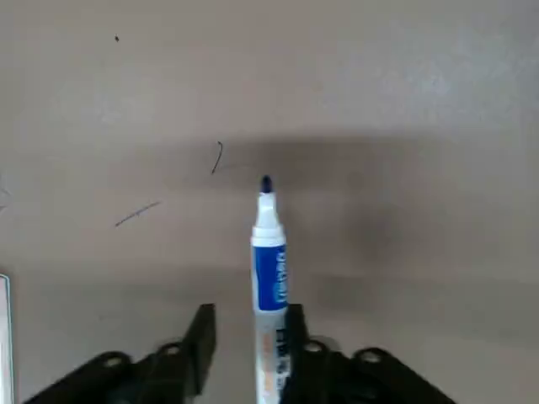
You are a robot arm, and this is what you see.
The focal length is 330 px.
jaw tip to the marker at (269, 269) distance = 3.9 centimeters
